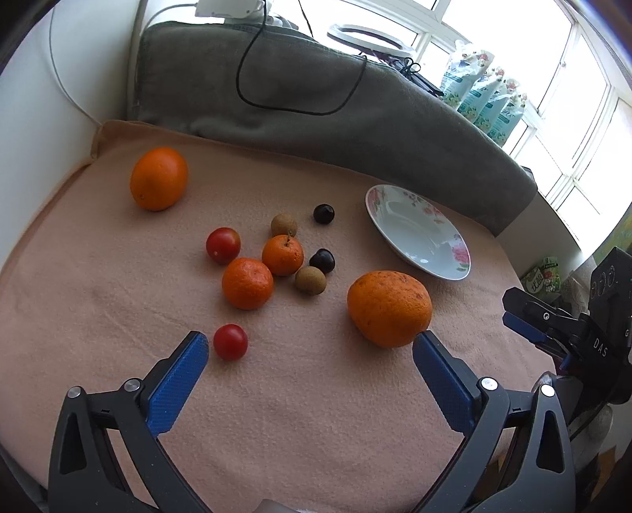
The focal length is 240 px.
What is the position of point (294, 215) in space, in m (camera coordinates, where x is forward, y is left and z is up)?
(0.279, 0.020, 0.055)

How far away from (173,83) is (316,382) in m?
0.419

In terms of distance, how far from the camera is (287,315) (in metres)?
0.194

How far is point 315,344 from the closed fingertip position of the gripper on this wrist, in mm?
60

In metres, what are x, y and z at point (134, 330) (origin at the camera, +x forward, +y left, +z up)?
(0.138, 0.130, -0.050)

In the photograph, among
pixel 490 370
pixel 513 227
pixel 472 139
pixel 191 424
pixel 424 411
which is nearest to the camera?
pixel 191 424

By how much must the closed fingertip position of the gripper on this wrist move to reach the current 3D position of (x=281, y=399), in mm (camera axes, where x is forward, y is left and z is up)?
(16, 21, -59)

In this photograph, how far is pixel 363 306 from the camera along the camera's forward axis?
17.9 centimetres

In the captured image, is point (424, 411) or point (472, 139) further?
point (472, 139)

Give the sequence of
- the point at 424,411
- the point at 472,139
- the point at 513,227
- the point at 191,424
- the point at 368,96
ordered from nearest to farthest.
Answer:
the point at 191,424
the point at 424,411
the point at 368,96
the point at 472,139
the point at 513,227

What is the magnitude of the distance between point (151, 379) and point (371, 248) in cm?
26.1

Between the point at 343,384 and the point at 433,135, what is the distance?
1.211 feet

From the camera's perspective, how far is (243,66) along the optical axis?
0.757 ft

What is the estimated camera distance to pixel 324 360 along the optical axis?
0.176 meters

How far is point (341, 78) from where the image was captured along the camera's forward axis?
0.258m

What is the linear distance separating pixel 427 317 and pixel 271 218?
0.186 metres

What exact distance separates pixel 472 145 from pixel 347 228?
0.944 feet

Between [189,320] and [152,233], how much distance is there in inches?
3.97

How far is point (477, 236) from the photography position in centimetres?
42.9

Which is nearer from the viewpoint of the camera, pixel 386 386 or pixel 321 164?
pixel 386 386

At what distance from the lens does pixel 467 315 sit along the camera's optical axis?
26.7cm

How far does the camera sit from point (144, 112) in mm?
257

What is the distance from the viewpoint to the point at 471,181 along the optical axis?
38.0cm

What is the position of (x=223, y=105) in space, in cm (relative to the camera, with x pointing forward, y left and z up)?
(28.2, 12.8, 22.7)

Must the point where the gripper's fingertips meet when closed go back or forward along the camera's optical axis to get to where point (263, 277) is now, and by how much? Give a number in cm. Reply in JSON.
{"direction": "forward", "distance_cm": 5.0}

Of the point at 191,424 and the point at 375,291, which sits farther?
the point at 375,291

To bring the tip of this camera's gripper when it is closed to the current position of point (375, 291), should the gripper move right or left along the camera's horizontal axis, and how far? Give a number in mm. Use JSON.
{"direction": "right", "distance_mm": 48}
